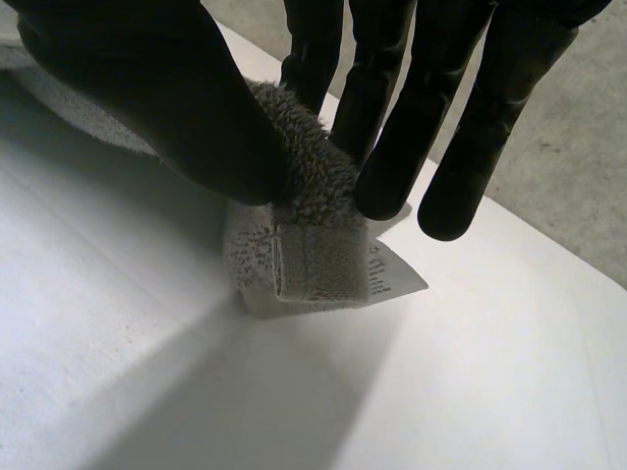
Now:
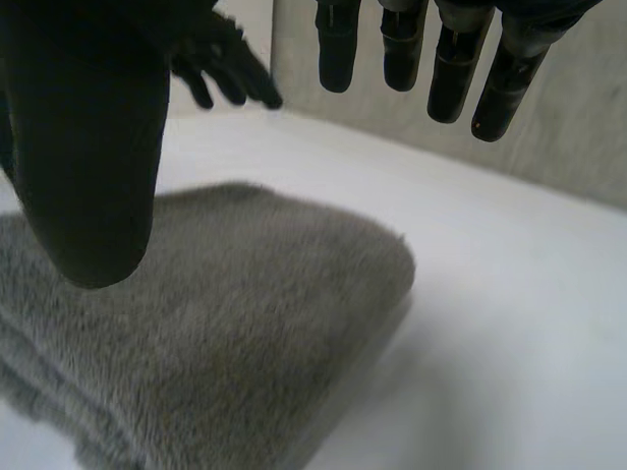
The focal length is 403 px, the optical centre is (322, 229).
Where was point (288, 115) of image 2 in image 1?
out of view
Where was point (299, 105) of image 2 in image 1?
out of view
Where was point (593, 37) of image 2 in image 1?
out of view
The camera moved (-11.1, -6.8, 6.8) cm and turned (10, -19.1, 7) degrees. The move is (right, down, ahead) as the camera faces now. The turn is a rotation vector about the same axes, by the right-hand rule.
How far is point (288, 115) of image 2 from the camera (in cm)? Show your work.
In image 1: out of view, so can't triangulate
Depth by eye ≈ 76.2 cm
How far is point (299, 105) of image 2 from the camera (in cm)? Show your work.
In image 1: out of view, so can't triangulate
Depth by eye ≈ 88.3 cm
